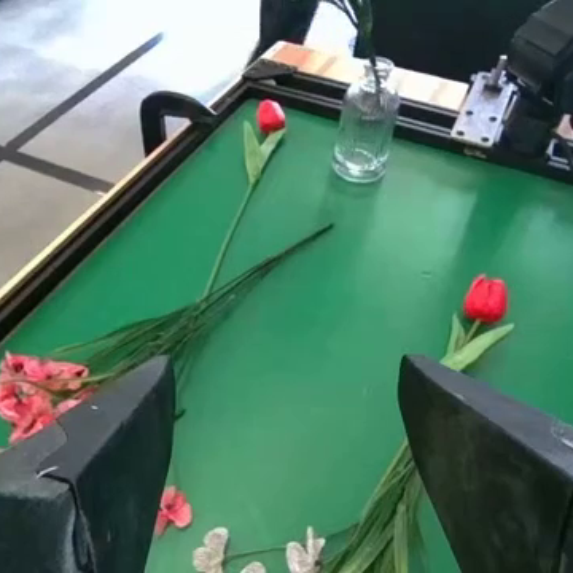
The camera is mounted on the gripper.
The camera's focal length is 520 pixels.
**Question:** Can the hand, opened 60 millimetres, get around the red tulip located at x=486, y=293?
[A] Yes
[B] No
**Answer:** [A]

